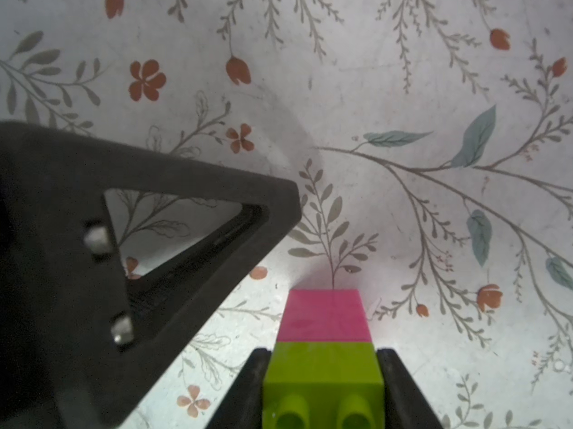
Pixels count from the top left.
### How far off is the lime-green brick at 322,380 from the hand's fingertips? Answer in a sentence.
Measured at the fingertips, my distance to the lime-green brick at 322,380 is 1.9 cm.

